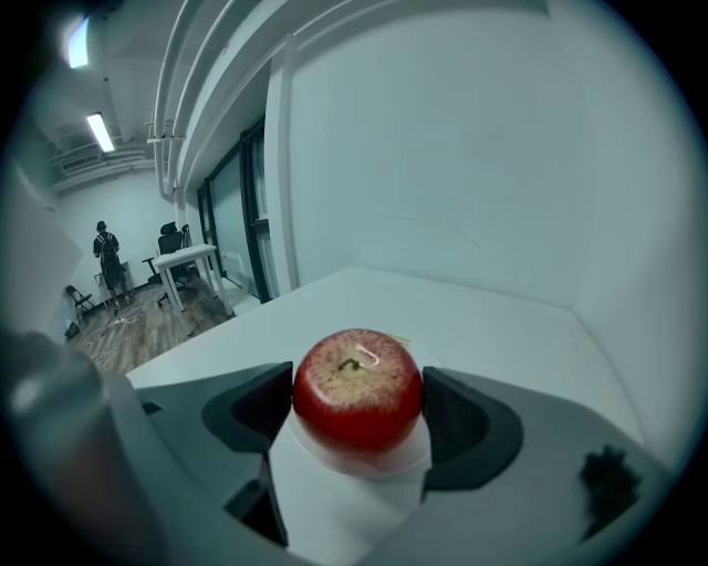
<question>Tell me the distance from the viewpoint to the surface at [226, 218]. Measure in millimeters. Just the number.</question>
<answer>1834</answer>
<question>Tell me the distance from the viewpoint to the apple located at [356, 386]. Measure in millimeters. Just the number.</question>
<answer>72</answer>
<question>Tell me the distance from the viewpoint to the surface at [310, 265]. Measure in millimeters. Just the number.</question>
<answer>679</answer>
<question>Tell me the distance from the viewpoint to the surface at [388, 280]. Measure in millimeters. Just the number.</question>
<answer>403</answer>
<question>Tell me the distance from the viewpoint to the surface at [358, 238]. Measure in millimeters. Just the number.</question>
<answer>502</answer>
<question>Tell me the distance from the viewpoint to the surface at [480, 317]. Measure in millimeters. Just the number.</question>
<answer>242</answer>
